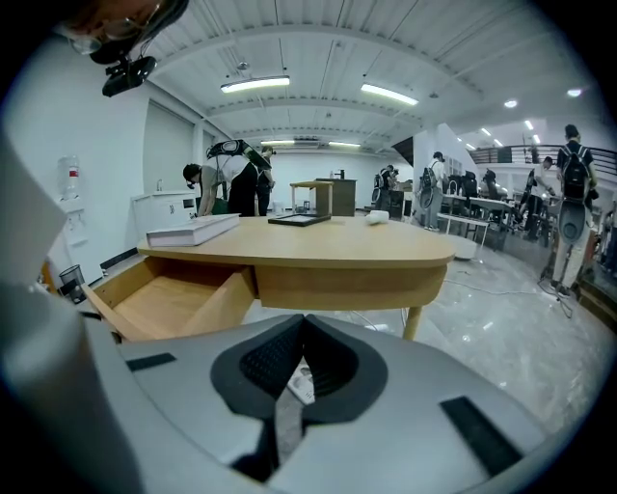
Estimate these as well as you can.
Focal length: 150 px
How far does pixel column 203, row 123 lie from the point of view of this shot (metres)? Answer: Around 2.57 m.
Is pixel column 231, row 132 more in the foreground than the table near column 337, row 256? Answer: No.
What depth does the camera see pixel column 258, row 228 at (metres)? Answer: The camera is 0.43 m from pixel column 258, row 228.
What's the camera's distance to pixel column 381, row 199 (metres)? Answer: I'd estimate 4.12 m.
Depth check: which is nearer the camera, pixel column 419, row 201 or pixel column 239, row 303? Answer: Going with pixel column 239, row 303.
